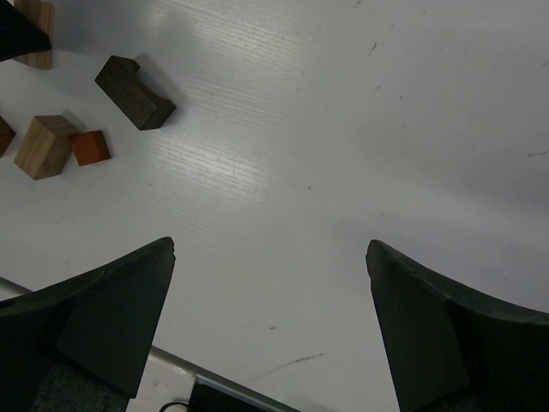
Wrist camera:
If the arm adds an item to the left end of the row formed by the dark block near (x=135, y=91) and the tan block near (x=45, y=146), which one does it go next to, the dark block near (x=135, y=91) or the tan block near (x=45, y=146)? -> the tan block
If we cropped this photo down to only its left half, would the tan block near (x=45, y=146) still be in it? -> yes
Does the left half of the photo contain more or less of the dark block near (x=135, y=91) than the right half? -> more
